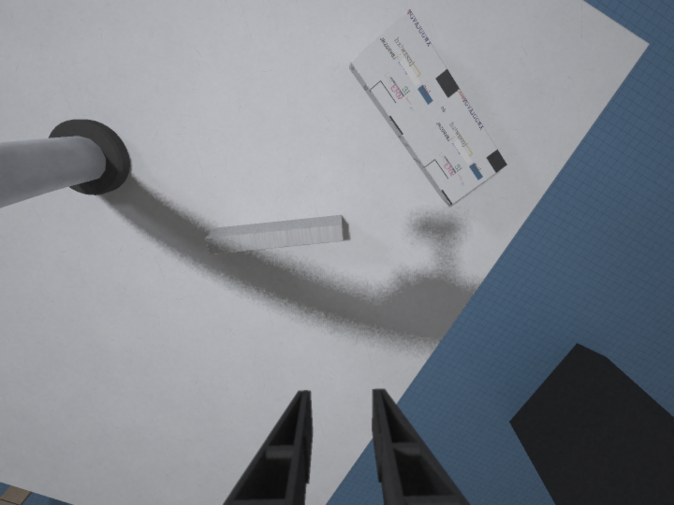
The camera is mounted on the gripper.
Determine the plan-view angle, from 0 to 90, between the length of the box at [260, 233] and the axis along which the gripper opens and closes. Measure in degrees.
5 deg.

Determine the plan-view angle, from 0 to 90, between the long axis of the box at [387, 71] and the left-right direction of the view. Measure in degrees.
51 deg.

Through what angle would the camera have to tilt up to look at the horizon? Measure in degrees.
70 deg.

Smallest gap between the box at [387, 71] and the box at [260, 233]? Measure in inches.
4.5 in.

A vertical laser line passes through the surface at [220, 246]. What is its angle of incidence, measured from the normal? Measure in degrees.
0 deg.

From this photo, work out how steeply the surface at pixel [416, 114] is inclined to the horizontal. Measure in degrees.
0 deg.

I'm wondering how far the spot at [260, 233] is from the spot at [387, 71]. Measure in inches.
9.0 in.

